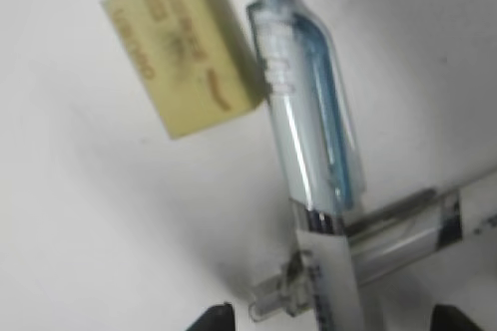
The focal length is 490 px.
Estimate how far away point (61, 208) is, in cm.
13.6
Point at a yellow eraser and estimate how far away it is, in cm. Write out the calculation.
Location: (181, 35)
Opposite edges: (138, 72), (239, 27)
Size in the image = sqrt((239 - 138)^2 + (72 - 27)^2) = 111 px
Actual size: about 2.4 cm
Depth = focal length * actual size / size in the image = 490 * 2.4 / 111 = 10.6 cm
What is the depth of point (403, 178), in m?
0.12
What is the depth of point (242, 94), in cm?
10.7
